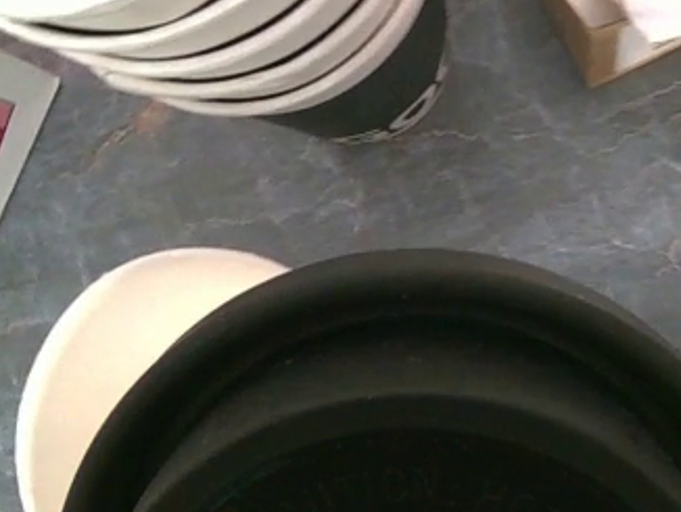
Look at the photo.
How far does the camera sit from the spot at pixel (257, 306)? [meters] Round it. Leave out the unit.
0.09
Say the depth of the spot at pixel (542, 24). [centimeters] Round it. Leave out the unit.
27
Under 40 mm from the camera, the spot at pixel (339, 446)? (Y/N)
N
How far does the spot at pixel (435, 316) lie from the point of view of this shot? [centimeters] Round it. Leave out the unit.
9
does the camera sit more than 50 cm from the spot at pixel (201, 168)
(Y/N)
N
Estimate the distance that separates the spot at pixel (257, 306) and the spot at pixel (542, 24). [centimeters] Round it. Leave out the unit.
22
